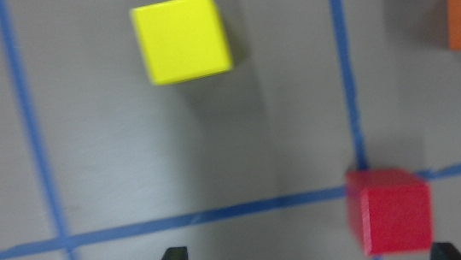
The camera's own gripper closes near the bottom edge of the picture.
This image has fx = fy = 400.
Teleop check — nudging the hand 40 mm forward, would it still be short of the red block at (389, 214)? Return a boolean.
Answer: true
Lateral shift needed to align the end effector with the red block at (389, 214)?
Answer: Around 5.9 cm to the right.
